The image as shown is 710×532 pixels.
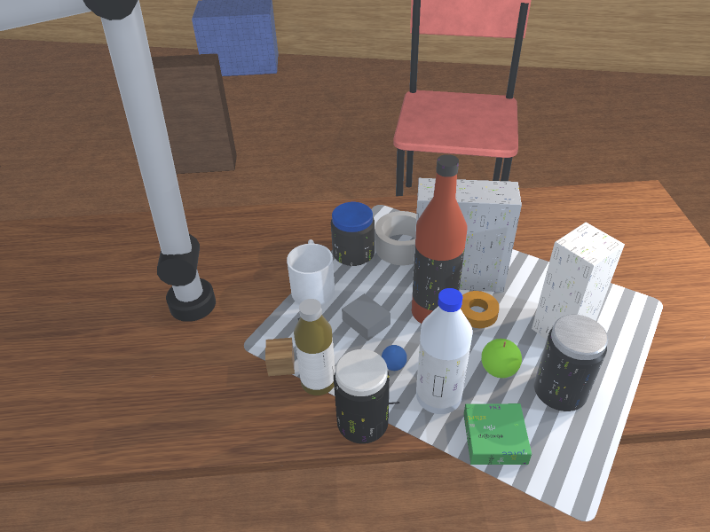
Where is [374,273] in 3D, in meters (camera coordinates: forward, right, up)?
(1.089, 0.035, -0.014)

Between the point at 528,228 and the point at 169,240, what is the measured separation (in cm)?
68.1

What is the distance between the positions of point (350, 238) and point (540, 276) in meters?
0.351

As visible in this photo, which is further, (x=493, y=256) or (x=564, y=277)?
(x=493, y=256)

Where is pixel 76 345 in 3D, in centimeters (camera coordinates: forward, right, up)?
(98.2, -45.9, -13.1)

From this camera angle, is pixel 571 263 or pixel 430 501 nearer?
pixel 571 263

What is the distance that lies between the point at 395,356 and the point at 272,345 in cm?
18.9

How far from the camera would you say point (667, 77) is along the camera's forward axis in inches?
134.95

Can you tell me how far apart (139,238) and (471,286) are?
65.2 cm

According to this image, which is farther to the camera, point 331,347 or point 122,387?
point 122,387

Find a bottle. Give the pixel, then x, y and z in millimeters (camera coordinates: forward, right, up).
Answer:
(438, 242), at (866, 122, 34)

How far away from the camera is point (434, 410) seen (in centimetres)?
86.5

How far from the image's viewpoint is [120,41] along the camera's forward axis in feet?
2.301

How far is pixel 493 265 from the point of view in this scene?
1005 millimetres

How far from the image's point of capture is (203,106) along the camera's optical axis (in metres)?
2.598

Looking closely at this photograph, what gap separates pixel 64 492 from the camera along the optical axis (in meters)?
1.668

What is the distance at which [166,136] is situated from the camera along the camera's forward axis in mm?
810

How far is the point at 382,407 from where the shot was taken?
791 millimetres
